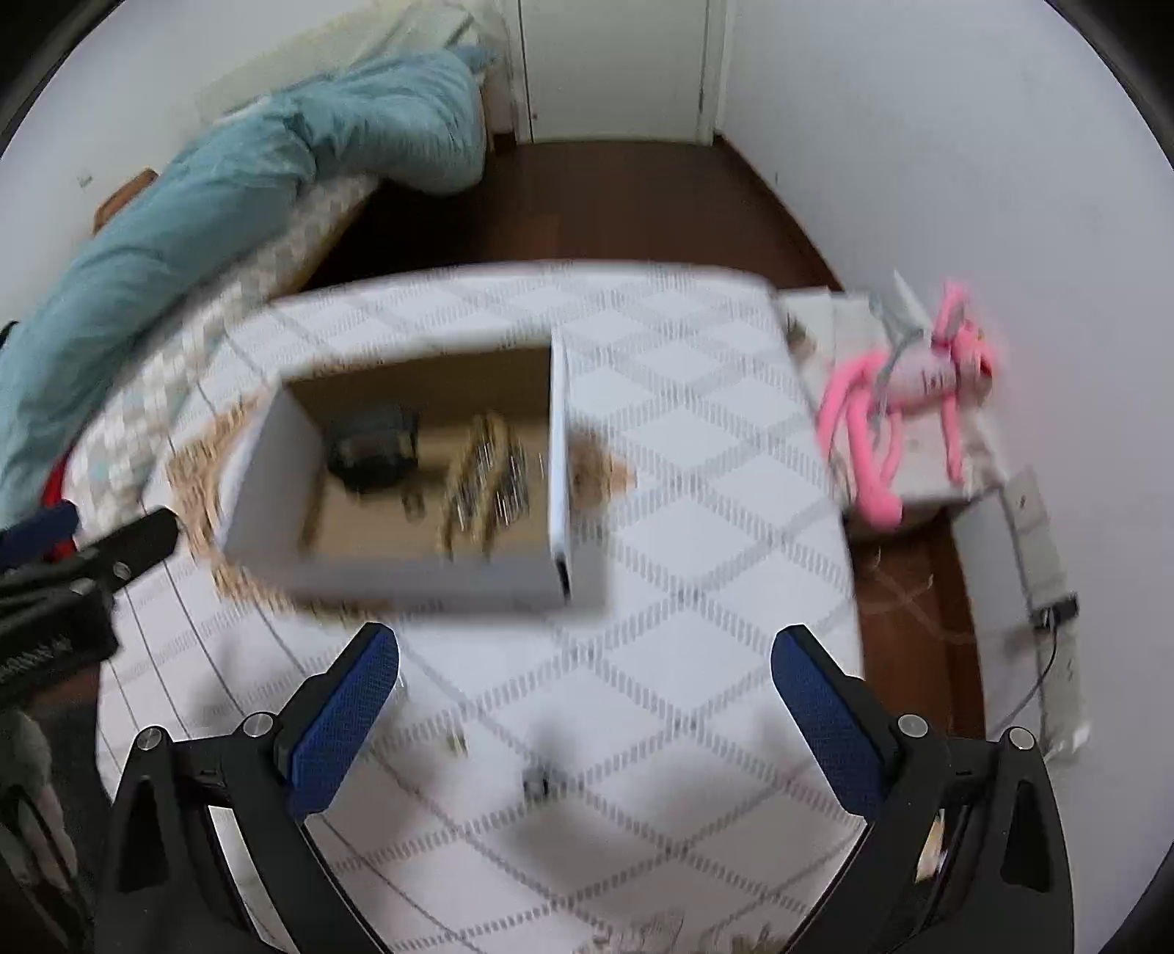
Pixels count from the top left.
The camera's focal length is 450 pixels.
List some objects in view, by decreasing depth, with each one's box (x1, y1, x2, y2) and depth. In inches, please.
- pink plush toy: [816, 283, 995, 530]; 19.5 in
- beige woven placemat: [166, 393, 635, 616]; 11.3 in
- gold bracelet: [472, 412, 511, 554]; 10.7 in
- gold bracelet: [437, 415, 487, 558]; 10.4 in
- white cardboard box: [218, 339, 570, 605]; 9.5 in

